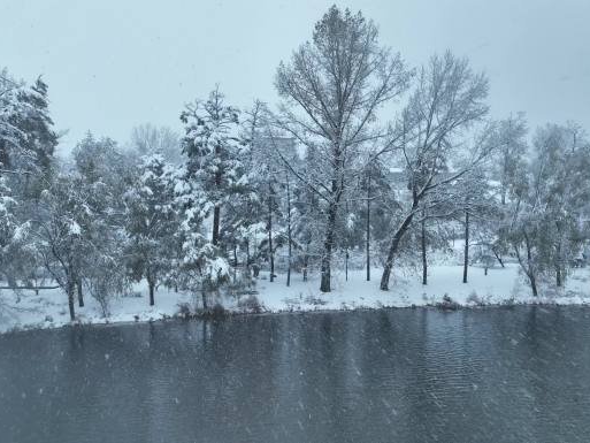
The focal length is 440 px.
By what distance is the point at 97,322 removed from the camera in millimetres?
25036

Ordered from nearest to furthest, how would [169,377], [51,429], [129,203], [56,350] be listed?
[51,429] < [169,377] < [56,350] < [129,203]

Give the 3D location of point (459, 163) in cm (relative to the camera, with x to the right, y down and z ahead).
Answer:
(1093, -382, 2843)

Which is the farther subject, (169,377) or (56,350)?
(56,350)

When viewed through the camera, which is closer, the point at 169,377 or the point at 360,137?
the point at 169,377

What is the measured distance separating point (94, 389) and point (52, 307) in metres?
12.5

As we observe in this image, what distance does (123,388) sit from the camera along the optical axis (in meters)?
15.8

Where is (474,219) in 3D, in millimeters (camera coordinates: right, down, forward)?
(13018, -173, 31013)

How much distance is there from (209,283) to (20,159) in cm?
1395

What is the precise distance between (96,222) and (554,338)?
992 inches

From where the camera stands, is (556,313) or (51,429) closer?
(51,429)

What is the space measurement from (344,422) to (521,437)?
483 cm

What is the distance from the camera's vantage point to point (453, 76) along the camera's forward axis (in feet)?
87.6

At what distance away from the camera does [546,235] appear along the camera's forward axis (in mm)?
28905

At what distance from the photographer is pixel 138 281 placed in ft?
86.9

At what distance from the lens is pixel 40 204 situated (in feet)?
80.6

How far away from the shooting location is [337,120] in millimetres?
27654

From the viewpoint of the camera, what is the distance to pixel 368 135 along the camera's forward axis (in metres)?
27.5

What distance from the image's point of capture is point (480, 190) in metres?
28.7

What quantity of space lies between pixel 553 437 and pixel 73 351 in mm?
19307

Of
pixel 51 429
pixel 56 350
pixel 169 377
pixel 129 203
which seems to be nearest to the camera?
pixel 51 429

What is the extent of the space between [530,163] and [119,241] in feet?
98.8

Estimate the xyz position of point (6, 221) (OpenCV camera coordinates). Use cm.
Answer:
(-1472, 0, 2296)
